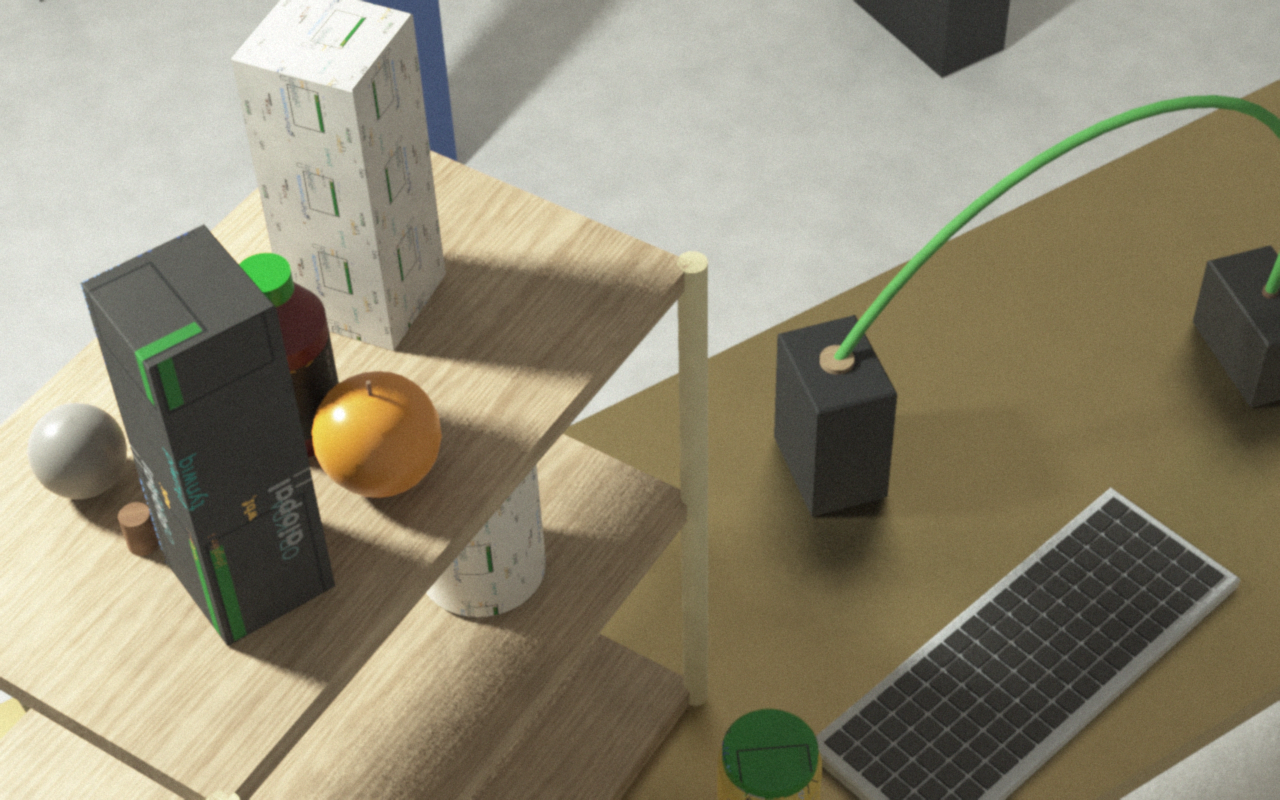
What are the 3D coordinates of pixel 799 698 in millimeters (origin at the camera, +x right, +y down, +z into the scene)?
(122, 229, 1670)

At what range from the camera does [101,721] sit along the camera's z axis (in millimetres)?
1114

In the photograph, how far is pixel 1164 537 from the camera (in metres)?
1.748

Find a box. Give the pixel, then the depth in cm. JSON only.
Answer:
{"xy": [213, 429], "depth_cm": 103.2}

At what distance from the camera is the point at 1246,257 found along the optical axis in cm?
186.4

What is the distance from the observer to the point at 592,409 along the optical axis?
289.2cm

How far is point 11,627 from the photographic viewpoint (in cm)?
115.5

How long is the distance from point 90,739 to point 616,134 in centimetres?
222.4

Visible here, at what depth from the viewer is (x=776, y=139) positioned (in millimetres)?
3240

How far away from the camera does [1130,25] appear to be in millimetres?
3398

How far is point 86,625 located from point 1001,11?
2.406 meters

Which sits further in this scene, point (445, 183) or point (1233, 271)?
point (1233, 271)

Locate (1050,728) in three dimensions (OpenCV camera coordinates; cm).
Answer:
(30.7, 24.6, 162.7)

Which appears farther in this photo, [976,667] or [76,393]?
[976,667]

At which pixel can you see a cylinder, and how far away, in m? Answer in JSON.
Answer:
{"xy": [138, 529], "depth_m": 1.168}

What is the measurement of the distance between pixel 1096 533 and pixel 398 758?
2.160 ft

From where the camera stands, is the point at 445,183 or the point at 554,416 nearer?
the point at 554,416

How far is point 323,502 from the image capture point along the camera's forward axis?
120.7 cm

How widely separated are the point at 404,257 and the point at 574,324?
0.361 feet
